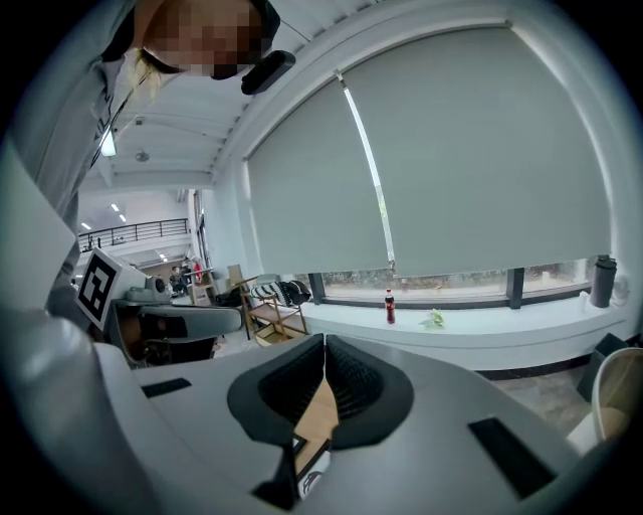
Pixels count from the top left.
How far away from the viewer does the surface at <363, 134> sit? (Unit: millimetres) 968
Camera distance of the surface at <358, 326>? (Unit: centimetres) 105.3
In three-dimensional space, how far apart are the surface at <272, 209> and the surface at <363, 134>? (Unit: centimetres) 129.4
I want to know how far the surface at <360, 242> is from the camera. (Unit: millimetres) 1174
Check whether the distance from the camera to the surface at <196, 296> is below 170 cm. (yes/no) No.
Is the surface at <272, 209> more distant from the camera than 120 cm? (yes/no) Yes.
